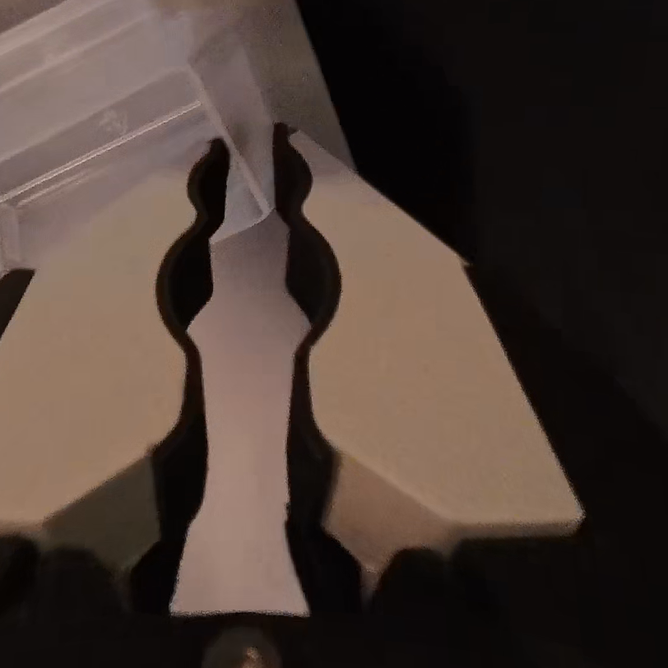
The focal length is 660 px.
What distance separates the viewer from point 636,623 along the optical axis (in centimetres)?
6.5

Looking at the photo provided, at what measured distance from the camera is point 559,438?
0.255 ft

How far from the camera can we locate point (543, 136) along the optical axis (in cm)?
19.3

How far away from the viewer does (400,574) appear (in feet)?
0.211

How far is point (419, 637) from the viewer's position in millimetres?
58

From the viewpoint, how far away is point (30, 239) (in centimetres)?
16.6

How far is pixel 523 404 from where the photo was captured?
0.265 feet
